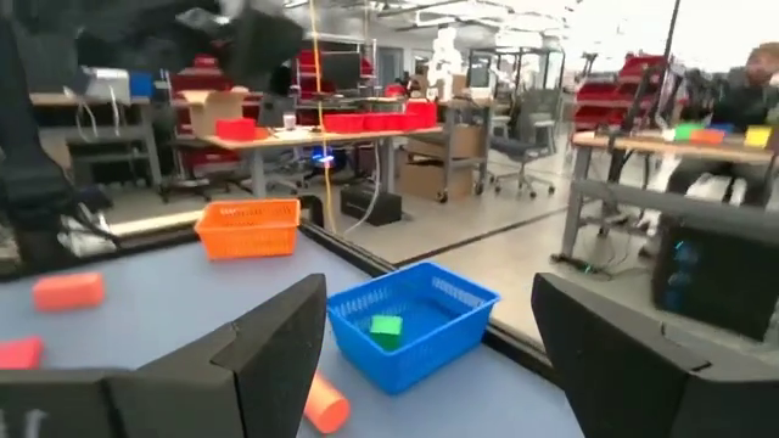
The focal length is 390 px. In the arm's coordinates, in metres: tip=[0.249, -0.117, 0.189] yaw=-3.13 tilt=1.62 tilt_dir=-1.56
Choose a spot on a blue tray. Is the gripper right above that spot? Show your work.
Blue tray: at (414, 319)
Where the gripper would land: below the image
Gap right in the image: about 0.014 m
Gap up in the image: about 0.294 m
Image right, in the arm's axes = (cos(yaw), sin(yaw)) = (cos(-3.13), sin(-3.13)) = (-1.000, -0.012)
Image up, in the arm's axes = (-sin(yaw), cos(yaw)) = (0.012, -1.000)
Move = gap right * image right + gap up * image up = 0.014 * (-1.000, -0.012) + 0.294 * (0.012, -1.000) = (-0.010, -0.294) m
New position = tip + move = (0.249, -0.117) + (-0.010, -0.294) = (0.239, -0.411) m
Distance to move = sqrt((-0.010)^2 + (-0.294)^2) = 0.294 m
Lined up (within 0.02 m)? 0.294 >= 0.02, so no
